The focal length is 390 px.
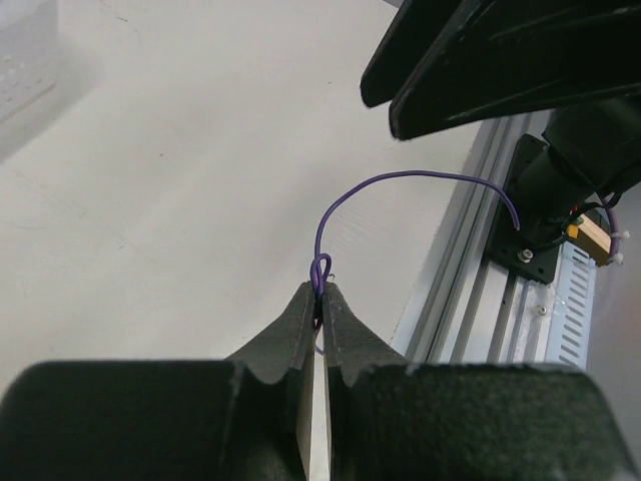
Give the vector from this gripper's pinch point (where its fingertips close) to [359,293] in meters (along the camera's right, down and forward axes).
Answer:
(0.032, 0.022, 0.182)

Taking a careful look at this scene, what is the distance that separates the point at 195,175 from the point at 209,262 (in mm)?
88

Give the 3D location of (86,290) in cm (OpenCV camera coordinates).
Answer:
(-17.1, 3.1, 28.3)

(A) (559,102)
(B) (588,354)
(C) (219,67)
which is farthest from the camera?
(C) (219,67)

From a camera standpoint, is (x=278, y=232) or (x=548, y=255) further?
(x=548, y=255)

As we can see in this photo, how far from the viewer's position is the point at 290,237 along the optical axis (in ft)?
1.121

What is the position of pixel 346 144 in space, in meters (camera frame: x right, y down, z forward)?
(0.024, -0.106, 0.411)

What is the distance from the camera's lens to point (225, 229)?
33.2 centimetres

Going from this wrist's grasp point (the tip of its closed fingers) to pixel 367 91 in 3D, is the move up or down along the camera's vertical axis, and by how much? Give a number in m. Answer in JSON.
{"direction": "up", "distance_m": 0.079}

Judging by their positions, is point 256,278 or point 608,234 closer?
point 256,278

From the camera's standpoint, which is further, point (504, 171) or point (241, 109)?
point (504, 171)

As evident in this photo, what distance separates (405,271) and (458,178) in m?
0.138

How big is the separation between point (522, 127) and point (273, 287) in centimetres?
38.5

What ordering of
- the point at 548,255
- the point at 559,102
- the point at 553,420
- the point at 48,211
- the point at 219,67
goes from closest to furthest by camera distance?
1. the point at 553,420
2. the point at 559,102
3. the point at 48,211
4. the point at 548,255
5. the point at 219,67

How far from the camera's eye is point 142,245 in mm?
309

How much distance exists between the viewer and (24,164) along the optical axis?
320 millimetres

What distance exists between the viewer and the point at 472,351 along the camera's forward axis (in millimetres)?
329

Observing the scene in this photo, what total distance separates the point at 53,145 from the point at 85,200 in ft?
0.216

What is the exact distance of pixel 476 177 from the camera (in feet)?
1.414

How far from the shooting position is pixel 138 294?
290 mm

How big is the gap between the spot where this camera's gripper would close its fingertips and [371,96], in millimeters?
81

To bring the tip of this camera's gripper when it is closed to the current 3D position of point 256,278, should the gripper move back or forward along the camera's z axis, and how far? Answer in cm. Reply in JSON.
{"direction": "forward", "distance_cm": 16.7}

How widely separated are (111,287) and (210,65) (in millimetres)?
268

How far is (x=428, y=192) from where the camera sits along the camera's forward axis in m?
0.404

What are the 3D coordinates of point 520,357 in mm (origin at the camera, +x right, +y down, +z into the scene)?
(170, 95, 336)

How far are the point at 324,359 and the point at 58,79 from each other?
427 millimetres

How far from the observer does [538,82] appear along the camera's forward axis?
12.0 cm
